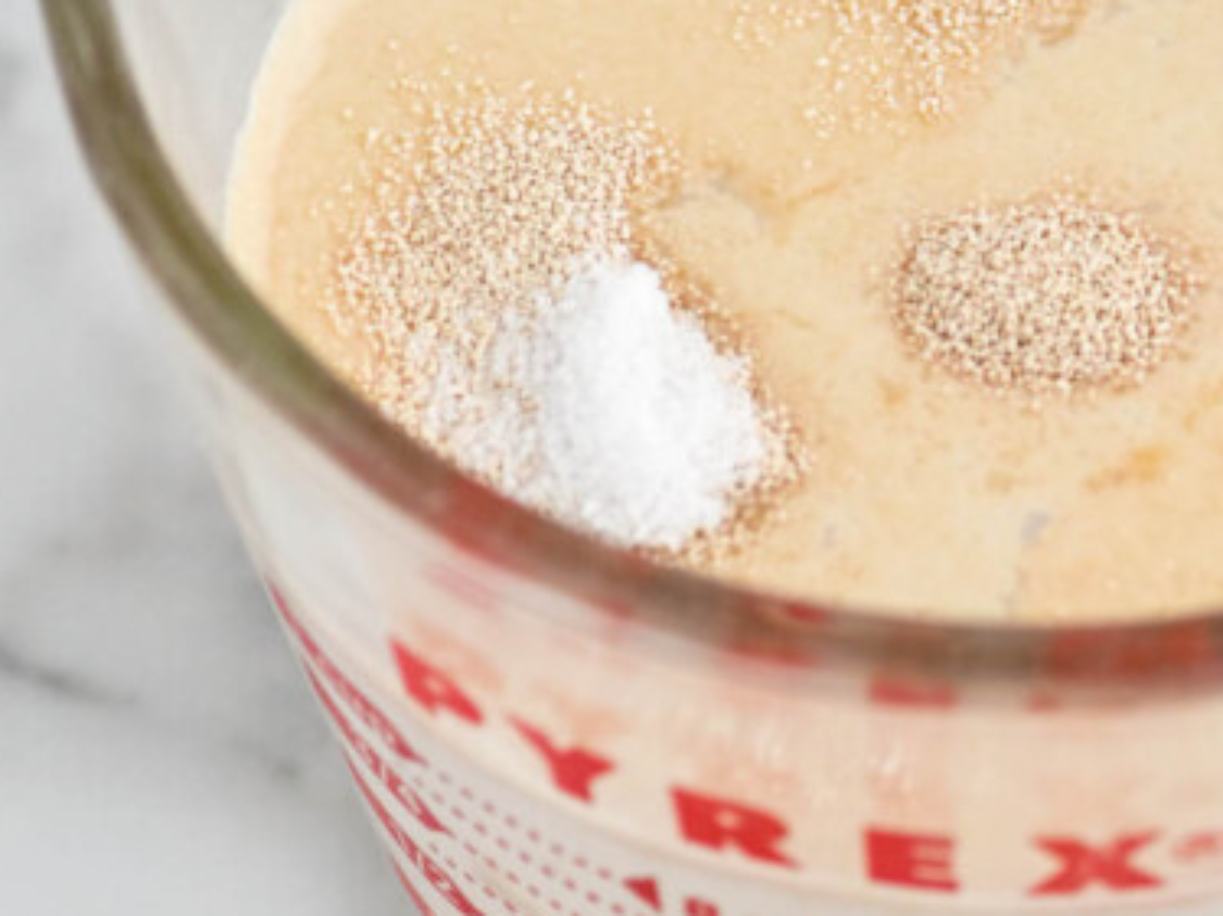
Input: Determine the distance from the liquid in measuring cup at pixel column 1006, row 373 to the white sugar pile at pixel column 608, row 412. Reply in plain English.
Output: ~20 millimetres
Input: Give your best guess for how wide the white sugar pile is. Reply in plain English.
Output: Around 18 millimetres, I'd say.
